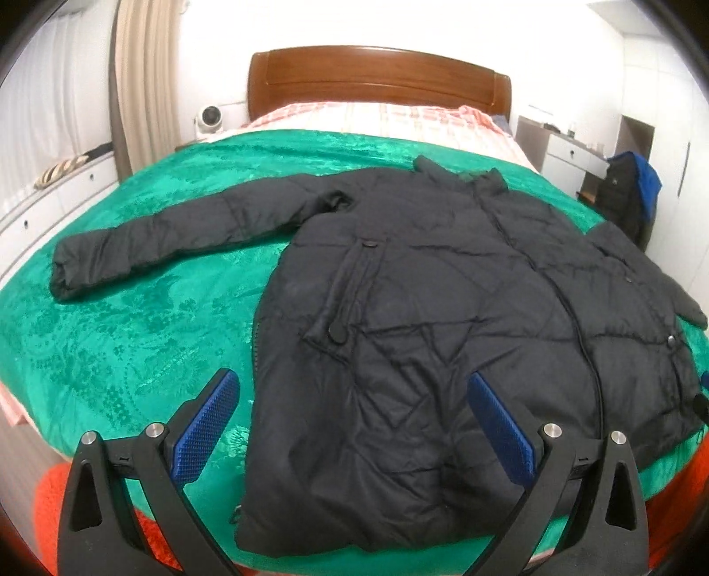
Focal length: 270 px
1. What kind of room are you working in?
You are working in a bedroom with white walls and white furniture.
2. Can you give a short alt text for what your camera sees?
A robot gripper faces a black padded jacket spread out on a bed with a shiny green cover.
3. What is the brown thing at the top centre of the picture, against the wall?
A wooden headboard
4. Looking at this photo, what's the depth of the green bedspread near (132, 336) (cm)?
Roughly 19.0 centimeters from the viewpoint.
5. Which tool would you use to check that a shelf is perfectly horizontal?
A spirit level
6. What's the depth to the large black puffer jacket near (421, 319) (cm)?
Its depth is about 18.5 centimeters.
